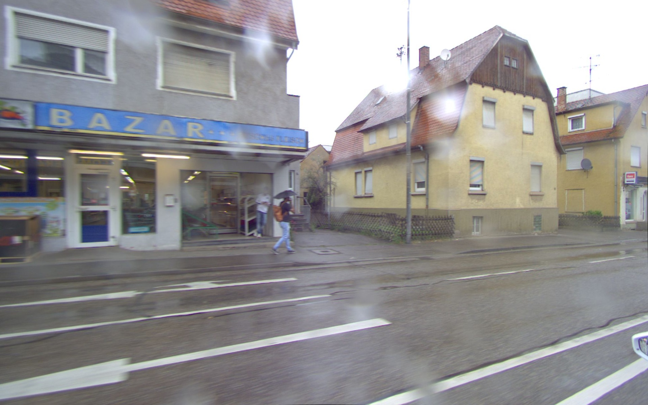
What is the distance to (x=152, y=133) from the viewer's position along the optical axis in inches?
334

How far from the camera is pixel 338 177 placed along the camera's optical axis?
24448 millimetres

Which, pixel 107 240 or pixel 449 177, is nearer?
pixel 107 240

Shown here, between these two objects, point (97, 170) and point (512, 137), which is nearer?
point (97, 170)

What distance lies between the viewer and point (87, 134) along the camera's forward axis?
781cm

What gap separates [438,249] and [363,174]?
10619mm

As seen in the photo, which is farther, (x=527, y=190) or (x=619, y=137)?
(x=619, y=137)

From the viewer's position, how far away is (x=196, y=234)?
38.8 ft

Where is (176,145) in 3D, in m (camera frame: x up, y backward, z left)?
(1.48, -8.68, 3.92)

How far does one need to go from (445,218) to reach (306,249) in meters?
7.62

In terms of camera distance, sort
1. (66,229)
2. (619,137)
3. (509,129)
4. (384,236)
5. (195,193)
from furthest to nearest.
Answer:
(619,137)
(509,129)
(384,236)
(195,193)
(66,229)

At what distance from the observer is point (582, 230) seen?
20.9 meters

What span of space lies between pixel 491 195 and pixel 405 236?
6522 millimetres

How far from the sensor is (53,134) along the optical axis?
750 cm

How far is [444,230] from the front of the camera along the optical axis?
14962 mm

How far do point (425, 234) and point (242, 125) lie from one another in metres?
9.04

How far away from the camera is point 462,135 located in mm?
15989

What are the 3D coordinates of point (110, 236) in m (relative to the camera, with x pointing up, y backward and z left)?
(-0.85, -9.28, 6.04)

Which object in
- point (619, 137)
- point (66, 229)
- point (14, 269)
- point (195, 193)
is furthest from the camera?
point (619, 137)

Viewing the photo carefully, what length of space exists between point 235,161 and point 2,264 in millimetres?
6000

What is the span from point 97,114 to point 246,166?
4.21 metres

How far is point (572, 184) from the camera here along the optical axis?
85.7 ft

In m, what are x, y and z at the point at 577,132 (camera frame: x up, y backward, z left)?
(5.42, -25.90, -19.60)
